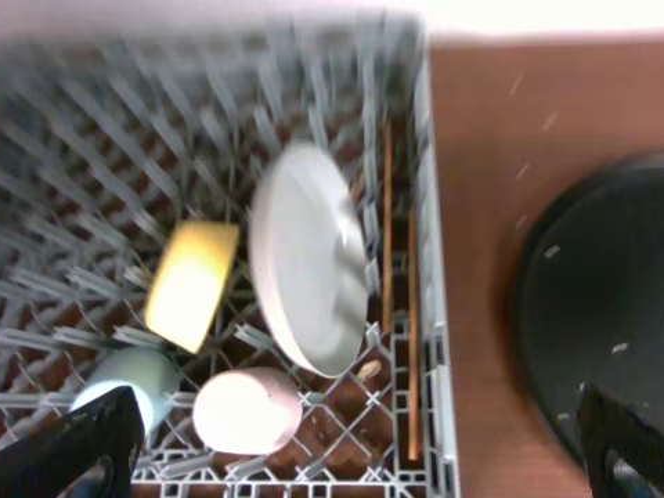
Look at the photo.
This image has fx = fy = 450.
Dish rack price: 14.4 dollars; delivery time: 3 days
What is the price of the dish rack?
14.4 dollars
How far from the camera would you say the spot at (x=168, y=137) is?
about 51.5 cm
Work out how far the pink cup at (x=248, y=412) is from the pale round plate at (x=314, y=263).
about 12.9 cm
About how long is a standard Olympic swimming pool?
An Olympic swimming pool is 50 metres long.
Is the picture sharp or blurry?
The picture is rather blurry, with soft edges throughout.
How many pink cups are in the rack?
One
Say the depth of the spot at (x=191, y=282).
about 37.9 cm
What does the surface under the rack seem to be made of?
Wood, by the look of it
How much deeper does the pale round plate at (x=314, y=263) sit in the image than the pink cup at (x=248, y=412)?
about 5.1 cm
